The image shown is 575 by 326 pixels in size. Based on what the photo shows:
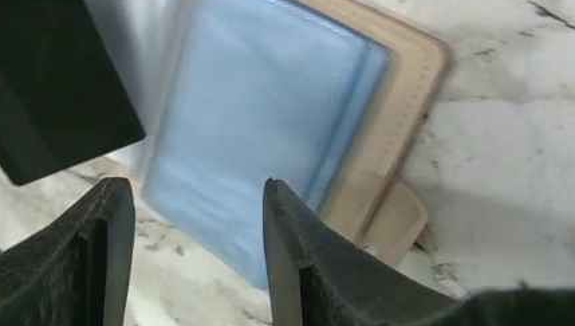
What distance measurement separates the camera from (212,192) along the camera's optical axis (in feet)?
0.66

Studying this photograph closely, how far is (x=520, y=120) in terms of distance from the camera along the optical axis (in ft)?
0.49

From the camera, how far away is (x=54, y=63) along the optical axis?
0.593 ft

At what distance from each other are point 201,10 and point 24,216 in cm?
17.3

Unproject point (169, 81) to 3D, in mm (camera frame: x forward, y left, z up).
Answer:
(198, 41, 28)

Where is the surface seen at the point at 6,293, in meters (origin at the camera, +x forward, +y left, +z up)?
(0.073, 0.037, -0.017)

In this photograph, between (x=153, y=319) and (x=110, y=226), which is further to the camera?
(x=153, y=319)

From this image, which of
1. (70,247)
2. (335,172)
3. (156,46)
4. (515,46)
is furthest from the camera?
(156,46)

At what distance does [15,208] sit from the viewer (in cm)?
29.4

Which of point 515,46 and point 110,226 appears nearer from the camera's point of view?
point 110,226

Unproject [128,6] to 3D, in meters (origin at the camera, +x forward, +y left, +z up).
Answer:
(0.200, 0.057, 0.056)

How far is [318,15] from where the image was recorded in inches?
6.37

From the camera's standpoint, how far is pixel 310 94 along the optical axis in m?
0.17

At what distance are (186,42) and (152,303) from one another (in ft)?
0.40

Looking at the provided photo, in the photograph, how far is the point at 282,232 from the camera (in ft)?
0.35

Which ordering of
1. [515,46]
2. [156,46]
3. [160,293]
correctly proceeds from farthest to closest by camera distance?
[160,293]
[156,46]
[515,46]

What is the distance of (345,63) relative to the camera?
0.527ft

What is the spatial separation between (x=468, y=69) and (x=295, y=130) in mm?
51

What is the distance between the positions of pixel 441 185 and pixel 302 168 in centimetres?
4.0

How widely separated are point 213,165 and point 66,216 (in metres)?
0.09

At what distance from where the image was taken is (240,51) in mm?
176

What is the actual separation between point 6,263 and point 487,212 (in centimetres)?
12.2

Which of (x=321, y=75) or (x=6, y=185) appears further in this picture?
(x=6, y=185)
